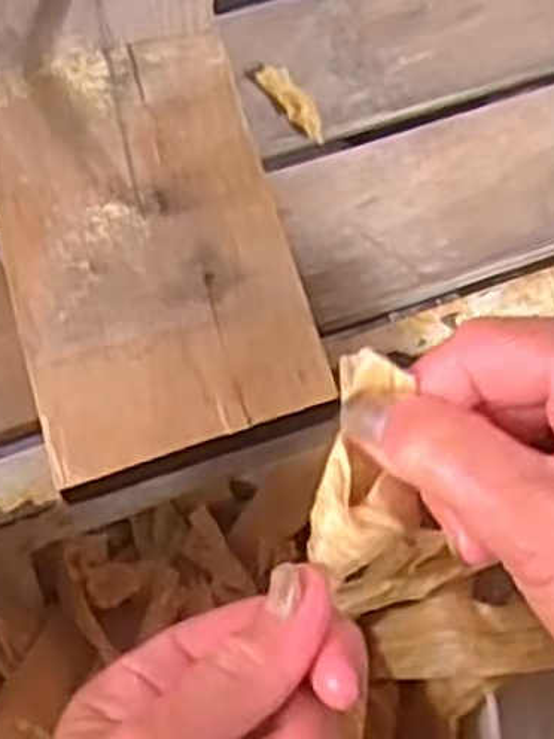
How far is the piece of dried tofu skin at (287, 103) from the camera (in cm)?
38.1
